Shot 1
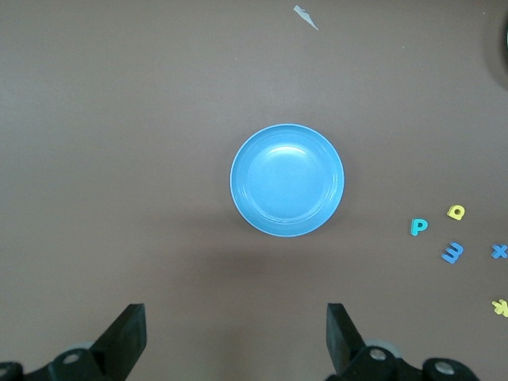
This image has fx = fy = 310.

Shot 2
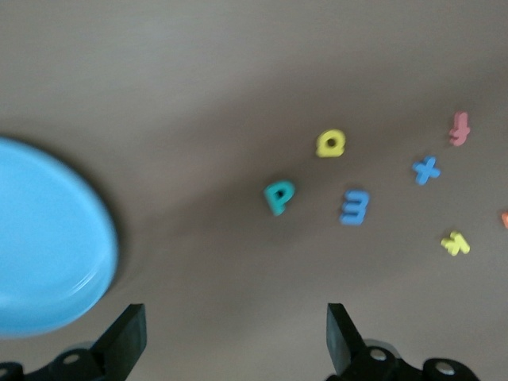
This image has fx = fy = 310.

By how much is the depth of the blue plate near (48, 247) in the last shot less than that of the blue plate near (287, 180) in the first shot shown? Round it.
26 centimeters

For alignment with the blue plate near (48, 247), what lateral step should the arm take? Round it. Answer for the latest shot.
left by 19 centimeters

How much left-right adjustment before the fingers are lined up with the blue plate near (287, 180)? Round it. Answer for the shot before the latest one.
right by 7 centimeters

